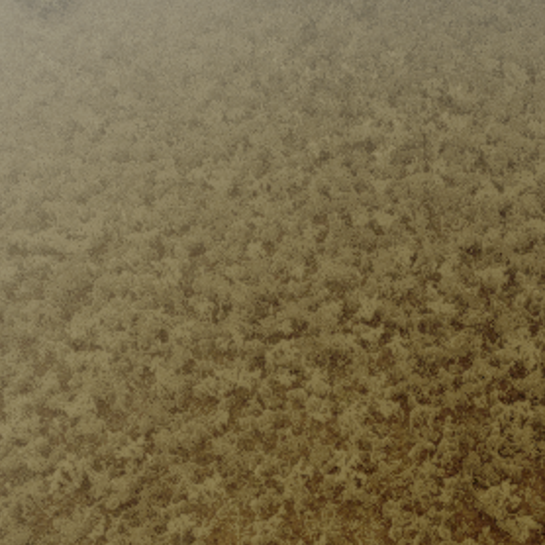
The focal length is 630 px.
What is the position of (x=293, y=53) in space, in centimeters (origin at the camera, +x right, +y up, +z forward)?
(70, 708, 1983)

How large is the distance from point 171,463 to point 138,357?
2249 mm

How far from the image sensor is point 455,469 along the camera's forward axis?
35.5 ft

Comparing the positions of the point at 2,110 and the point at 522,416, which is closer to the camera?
the point at 522,416

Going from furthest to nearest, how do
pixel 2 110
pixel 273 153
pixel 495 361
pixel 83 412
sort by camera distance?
pixel 2 110, pixel 273 153, pixel 83 412, pixel 495 361

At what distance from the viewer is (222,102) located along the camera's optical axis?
60.5 ft

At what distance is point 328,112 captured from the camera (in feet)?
57.5

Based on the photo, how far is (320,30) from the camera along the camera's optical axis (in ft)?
66.0

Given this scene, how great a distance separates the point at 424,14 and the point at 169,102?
9.00 metres

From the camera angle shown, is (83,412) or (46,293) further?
(46,293)

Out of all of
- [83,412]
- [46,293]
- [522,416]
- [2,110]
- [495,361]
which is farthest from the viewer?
[2,110]

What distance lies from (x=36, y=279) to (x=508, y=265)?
10.3 metres

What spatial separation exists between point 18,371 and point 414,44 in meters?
14.2

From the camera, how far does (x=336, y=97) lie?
1727 centimetres

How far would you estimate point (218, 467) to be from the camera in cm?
1172

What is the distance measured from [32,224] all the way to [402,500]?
36.5ft

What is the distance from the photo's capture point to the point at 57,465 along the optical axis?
1163cm

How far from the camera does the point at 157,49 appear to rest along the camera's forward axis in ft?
68.2

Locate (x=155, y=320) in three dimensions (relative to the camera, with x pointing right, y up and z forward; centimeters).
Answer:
(-221, -89, 1358)

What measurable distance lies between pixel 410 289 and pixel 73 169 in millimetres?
9562

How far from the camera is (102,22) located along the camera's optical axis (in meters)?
23.2

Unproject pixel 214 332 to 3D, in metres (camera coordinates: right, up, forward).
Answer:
(-1.06, -1.15, 13.47)

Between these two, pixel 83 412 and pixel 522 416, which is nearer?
pixel 522 416
